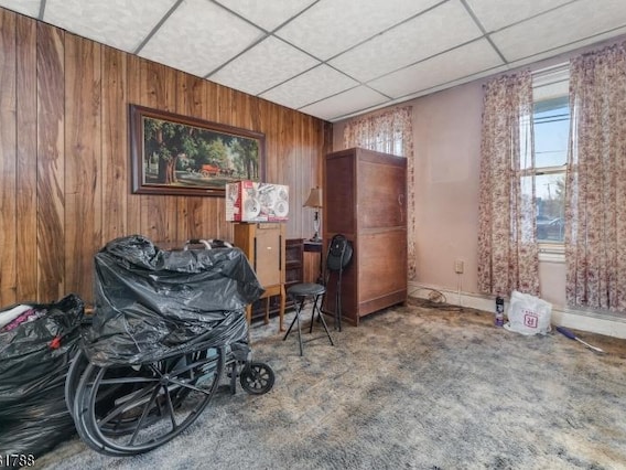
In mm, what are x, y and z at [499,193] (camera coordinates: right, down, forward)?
(2036, -450, 3201)

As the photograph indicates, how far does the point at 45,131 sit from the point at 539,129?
181 inches

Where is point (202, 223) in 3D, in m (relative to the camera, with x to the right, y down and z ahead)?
(-1.23, -0.13, 3.48)

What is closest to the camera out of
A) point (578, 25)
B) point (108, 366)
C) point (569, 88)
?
point (108, 366)

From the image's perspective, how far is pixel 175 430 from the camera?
1.57 meters

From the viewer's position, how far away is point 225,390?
198 cm

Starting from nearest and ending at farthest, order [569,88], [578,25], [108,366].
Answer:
[108,366]
[578,25]
[569,88]

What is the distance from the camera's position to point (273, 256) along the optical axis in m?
3.02

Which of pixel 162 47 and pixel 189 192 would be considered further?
pixel 189 192

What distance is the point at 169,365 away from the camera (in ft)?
5.51

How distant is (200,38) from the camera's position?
2.65 metres

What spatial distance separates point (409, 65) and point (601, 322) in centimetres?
309

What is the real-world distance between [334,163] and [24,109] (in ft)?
8.51

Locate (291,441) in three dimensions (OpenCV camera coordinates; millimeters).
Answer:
(-103, 1030, 1521)

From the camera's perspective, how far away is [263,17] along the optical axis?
237 centimetres

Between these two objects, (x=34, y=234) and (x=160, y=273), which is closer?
(x=160, y=273)

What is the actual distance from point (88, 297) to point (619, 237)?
15.4 feet

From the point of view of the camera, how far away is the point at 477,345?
2559 millimetres

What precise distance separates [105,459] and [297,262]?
249cm

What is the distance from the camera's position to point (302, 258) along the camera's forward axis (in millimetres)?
3727

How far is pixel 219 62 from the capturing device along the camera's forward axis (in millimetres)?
3054

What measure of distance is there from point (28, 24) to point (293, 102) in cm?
255

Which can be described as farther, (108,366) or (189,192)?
(189,192)
